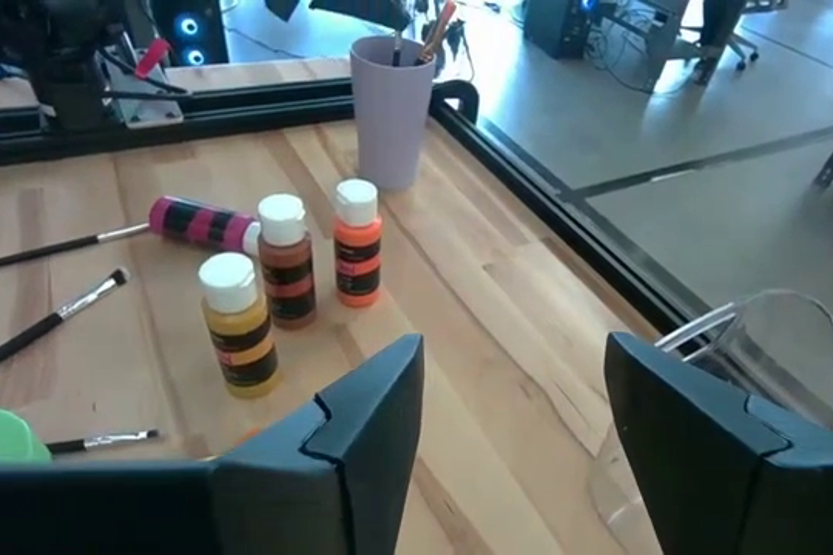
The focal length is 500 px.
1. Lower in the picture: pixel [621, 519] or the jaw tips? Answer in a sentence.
Pixel [621, 519] is lower in the picture.
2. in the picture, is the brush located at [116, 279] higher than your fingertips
Yes.
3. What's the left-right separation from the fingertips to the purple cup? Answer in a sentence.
To be in line with the purple cup, the fingertips should slide 86 mm to the left.
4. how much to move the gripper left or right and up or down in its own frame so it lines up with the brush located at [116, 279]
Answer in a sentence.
The sideways and vertical offset from the gripper's axis to the brush located at [116, 279] is 282 mm to the left and 80 mm down.
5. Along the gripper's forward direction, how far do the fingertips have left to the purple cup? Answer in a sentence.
The approach depth from the fingertips to the purple cup is about 374 mm.
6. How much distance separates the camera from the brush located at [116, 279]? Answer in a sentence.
Along the camera's viewing axis, the brush located at [116, 279] is 372 mm out.
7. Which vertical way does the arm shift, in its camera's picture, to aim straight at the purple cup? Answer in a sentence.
To line up on the purple cup, the camera view shows the gripper should go up.
